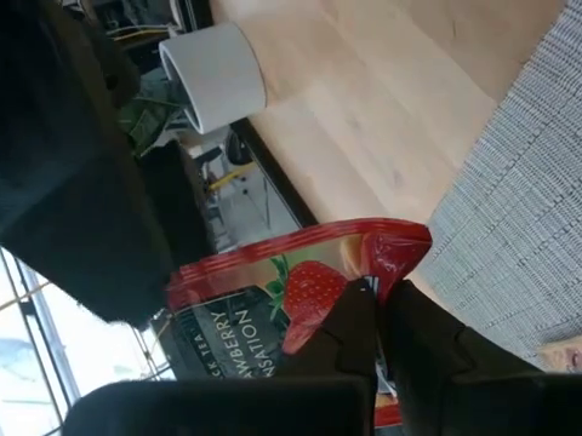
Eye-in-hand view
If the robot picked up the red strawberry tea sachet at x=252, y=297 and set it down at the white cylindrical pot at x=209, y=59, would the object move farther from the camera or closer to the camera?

farther

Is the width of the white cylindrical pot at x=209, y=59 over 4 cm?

yes

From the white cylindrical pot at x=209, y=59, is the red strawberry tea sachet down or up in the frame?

down

